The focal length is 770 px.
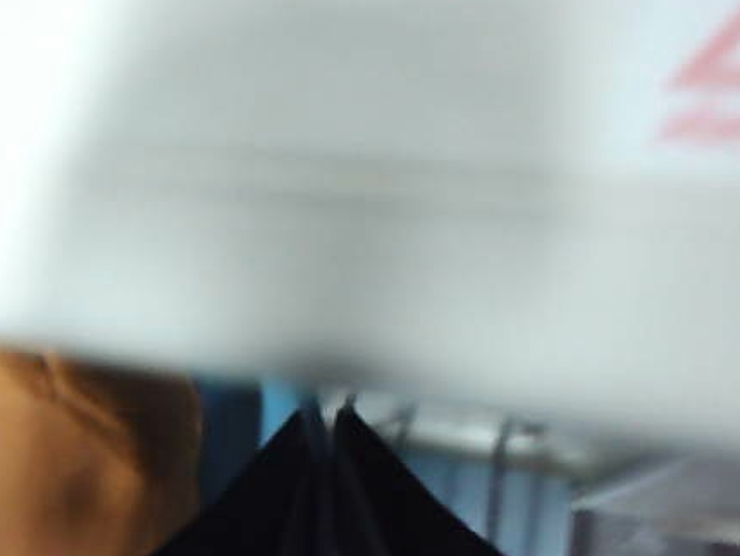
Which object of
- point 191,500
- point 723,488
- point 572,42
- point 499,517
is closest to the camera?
point 572,42

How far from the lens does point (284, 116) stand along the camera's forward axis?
0.300ft

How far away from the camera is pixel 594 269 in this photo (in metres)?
0.090

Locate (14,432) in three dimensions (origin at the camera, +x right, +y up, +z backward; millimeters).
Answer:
(-54, -24, -115)

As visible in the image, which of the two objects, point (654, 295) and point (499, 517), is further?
point (499, 517)

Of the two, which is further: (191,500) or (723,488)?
(723,488)

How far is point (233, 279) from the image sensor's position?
0.095 meters

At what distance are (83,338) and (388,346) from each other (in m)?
0.040

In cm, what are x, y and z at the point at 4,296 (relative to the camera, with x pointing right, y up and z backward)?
(-4.9, -0.3, -10.1)

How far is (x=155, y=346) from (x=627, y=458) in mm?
164

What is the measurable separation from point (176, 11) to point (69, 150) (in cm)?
2.3

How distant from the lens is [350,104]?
0.090 m

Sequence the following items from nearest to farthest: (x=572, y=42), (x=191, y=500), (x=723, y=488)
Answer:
(x=572, y=42) < (x=191, y=500) < (x=723, y=488)

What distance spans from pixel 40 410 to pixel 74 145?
0.045m

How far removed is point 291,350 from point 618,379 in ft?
0.124

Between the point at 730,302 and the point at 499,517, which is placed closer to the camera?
the point at 730,302

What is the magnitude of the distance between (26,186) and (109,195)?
0.012 meters

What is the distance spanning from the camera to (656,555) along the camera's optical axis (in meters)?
0.222

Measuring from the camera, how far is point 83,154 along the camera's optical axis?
0.315ft

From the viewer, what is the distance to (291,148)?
0.092 m

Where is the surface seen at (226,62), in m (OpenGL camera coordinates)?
(-0.017, 0.025, -0.091)

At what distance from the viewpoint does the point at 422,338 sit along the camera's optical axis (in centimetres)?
9.1

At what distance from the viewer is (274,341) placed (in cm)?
9.4
